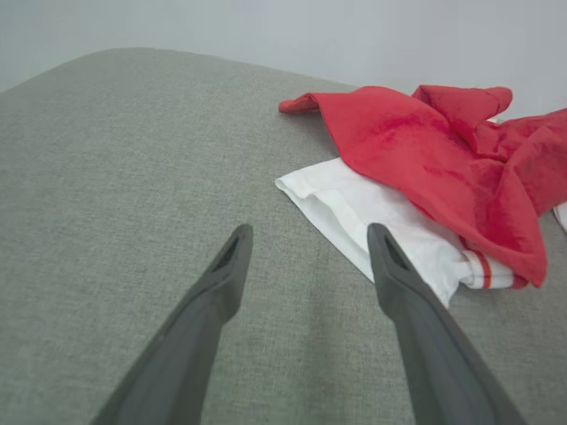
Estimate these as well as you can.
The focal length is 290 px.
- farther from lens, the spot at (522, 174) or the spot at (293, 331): the spot at (522, 174)
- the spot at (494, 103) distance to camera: 22.3cm
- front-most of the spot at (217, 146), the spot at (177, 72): the spot at (217, 146)
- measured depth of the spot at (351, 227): 16.8cm
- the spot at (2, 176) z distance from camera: 17.7cm
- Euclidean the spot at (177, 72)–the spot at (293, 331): 29.1cm
